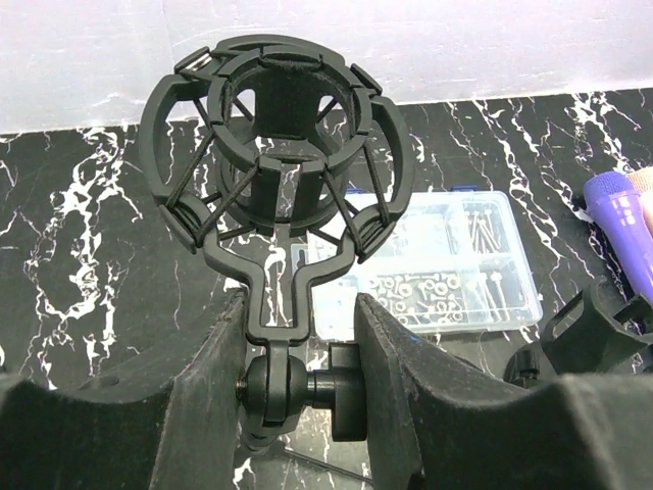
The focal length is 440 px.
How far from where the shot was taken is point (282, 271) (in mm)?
427

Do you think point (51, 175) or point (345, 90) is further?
point (51, 175)

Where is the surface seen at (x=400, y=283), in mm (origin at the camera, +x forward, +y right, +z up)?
(421, 69, -36)

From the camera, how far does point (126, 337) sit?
0.38 metres

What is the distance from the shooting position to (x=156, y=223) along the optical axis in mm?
433

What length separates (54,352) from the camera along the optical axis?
36.9 cm

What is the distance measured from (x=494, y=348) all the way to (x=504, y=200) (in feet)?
0.47

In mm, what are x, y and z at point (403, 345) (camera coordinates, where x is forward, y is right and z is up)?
(97, 17, -22)

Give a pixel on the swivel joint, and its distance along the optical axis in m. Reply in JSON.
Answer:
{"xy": [279, 386], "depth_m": 0.118}

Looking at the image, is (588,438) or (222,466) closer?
(588,438)

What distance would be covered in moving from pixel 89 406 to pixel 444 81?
54.9 centimetres

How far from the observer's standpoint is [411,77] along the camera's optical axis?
0.51 m

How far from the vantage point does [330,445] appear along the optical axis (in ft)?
1.20

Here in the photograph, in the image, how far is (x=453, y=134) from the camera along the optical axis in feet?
1.73

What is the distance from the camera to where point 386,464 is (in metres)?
0.10

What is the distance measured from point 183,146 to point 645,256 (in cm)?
48.7

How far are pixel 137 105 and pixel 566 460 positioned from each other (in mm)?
508

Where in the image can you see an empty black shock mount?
[275,133]
